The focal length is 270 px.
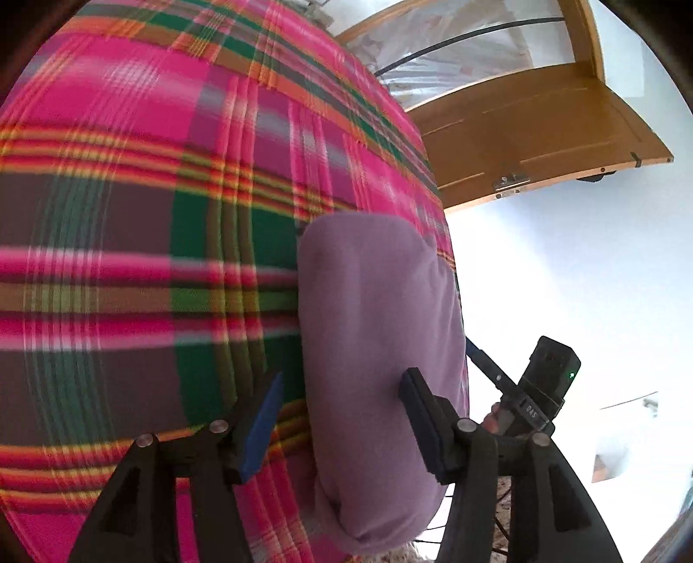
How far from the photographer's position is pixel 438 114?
133.5 cm

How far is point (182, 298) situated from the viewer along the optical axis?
0.340 ft

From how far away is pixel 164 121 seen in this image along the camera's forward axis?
0.10 metres

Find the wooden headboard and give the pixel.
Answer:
(542, 130)

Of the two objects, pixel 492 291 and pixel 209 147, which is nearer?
pixel 209 147

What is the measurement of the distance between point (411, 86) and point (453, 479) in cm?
205.4

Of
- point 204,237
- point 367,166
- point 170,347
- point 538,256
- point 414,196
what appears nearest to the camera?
point 170,347

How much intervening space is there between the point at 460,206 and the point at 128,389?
131.2cm

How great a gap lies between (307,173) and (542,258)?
4.609 ft

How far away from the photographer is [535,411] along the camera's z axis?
0.24 metres

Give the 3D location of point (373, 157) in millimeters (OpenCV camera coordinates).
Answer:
(38, -182, 292)

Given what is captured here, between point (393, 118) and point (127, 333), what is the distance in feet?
1.79

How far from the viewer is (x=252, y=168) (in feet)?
0.48

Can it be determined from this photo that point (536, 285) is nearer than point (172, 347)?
No

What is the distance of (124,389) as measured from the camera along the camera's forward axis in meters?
0.07

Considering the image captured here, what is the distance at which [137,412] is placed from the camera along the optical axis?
77 mm

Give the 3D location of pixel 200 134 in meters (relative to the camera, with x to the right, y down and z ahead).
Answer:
(-0.084, -0.101, 0.117)

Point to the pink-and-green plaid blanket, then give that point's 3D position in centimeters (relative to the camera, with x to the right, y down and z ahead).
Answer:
[173,216], at (-8.1, -4.2, 10.4)

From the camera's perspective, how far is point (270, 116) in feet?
0.54
